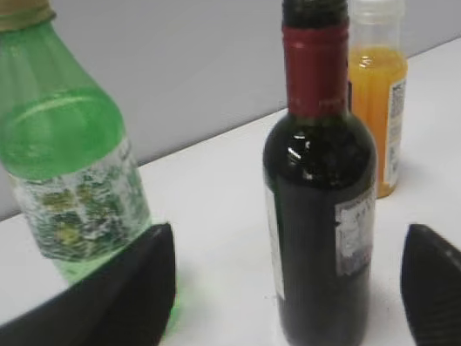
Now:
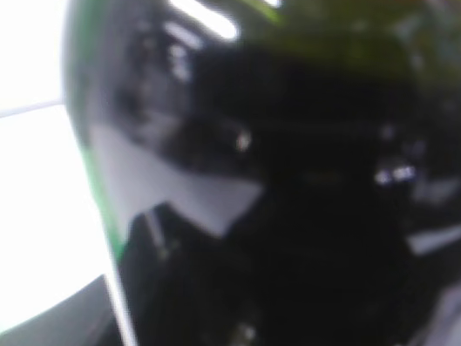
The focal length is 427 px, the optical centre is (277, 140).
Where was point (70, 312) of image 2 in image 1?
on the gripper
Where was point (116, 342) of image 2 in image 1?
on the gripper
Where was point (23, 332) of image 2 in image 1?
on the gripper
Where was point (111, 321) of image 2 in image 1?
on the gripper
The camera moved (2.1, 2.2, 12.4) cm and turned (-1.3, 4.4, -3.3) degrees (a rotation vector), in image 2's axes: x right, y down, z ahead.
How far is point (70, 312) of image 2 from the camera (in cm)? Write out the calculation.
Match in image 1: it moves with the camera, so can't triangulate
Depth: about 7.7 cm
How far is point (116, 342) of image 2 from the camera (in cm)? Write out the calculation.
Match in image 1: it moves with the camera, so can't triangulate
Depth: about 7.6 cm
